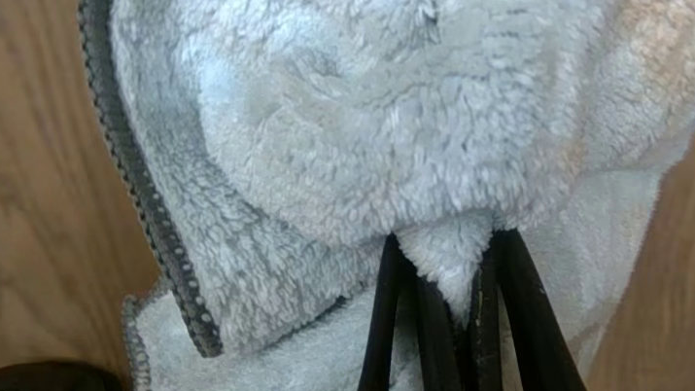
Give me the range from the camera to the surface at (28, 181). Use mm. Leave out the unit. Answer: 492
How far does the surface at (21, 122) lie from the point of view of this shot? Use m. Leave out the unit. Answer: 0.476
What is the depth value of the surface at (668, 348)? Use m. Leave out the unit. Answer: 0.460
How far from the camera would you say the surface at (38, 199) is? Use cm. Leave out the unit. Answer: 49.7
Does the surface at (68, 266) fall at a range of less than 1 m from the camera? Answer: Yes.
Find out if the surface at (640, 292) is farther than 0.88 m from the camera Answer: No.
